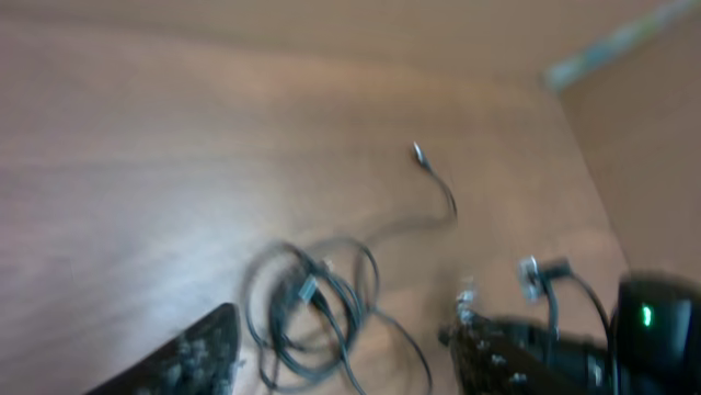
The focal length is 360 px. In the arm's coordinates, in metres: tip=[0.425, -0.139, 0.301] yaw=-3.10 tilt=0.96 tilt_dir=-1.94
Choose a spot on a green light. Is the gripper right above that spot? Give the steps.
Green light: pixel (646, 319)
Spot straight below the gripper: (192, 339)
Error right in the image: about 0.315 m
Error up in the image: about 0.016 m
Image right, in the arm's axes = (cos(yaw), sin(yaw)) = (cos(-3.10), sin(-3.10)) = (-0.999, -0.042)
Image up, in the arm's axes = (-sin(yaw), cos(yaw)) = (0.042, -0.999)
Move = error right * image right + error up * image up = 0.315 * (-0.999, -0.042) + 0.016 * (0.042, -0.999) = (-0.314, -0.029) m
New position = tip + move = (0.425, -0.139) + (-0.314, -0.029) = (0.111, -0.168) m
Length of the move = sqrt((-0.314)^2 + (-0.029)^2) = 0.315 m
Lined up (within 0.02 m)? 0.315 >= 0.02, so no
